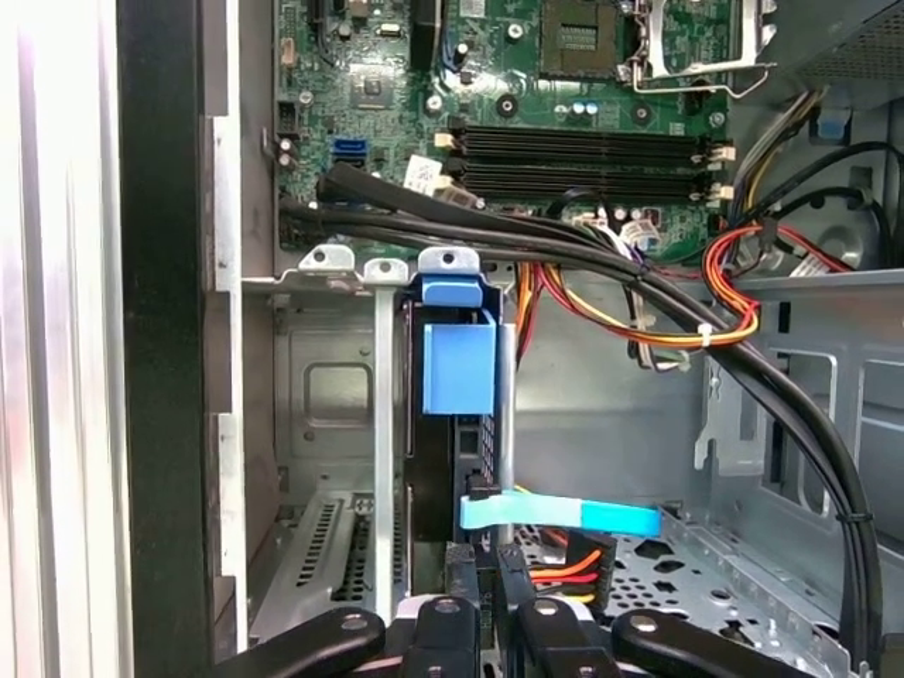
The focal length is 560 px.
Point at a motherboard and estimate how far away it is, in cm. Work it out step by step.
Position in the image: (513, 92)
Edge pixels: (276, 129), (726, 129)
Span in the image = 726 − 276 = 450 px
Actual span ≈ 24.4 cm
Depth = focal length × actual span / span in the image = 560 × 24.4 / 450 = 30.4 cm
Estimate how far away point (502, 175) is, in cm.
29.3
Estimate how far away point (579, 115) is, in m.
0.301
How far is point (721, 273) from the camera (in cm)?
28.2
